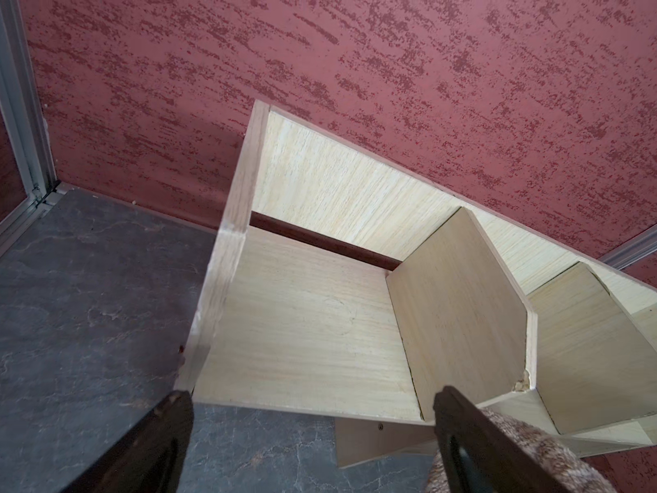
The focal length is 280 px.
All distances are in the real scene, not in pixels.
Pixel (x=213, y=372) lies at a distance from pixel (x=184, y=304) of about 31.1 centimetres.
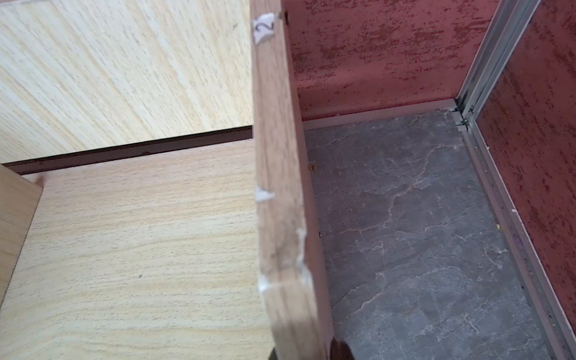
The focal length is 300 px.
Pixel (x=142, y=202) lies at a distance from pixel (x=523, y=283) of about 46.1 centimetres.
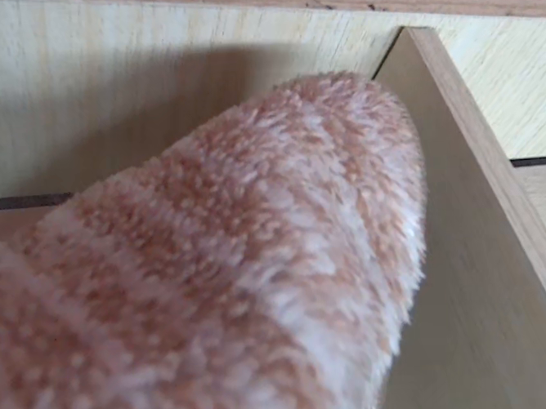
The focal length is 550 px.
Pixel (x=255, y=404) lies at a distance from pixel (x=80, y=122) of about 13.6 centimetres.
